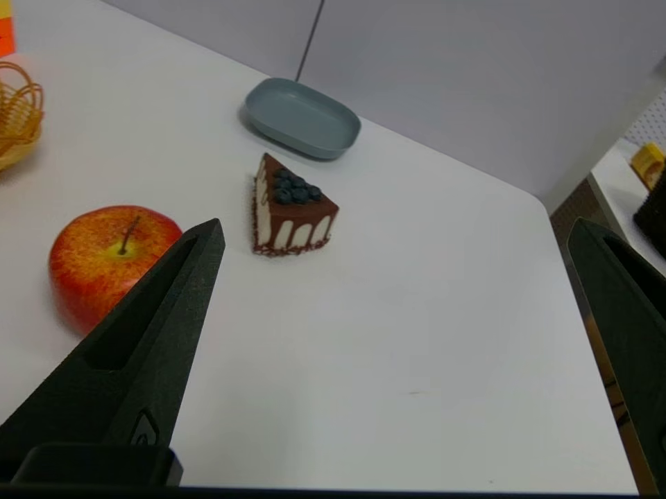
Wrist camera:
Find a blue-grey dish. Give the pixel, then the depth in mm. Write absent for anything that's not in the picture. 302,117, 564 mm
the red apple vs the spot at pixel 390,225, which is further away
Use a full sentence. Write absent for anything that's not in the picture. Of the red apple and the spot at pixel 390,225, the one sitting further away is the spot at pixel 390,225.
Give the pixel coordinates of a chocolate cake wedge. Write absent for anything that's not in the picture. 288,206
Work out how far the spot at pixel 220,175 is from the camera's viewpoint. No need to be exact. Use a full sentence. Relative to the camera, the spot at pixel 220,175 sits at a depth of 438 mm.
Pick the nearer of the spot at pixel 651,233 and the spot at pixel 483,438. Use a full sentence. Out of the spot at pixel 651,233 and the spot at pixel 483,438, closest to the camera is the spot at pixel 483,438.
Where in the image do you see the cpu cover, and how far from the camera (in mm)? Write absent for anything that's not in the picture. absent
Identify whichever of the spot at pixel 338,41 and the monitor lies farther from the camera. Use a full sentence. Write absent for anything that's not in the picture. absent
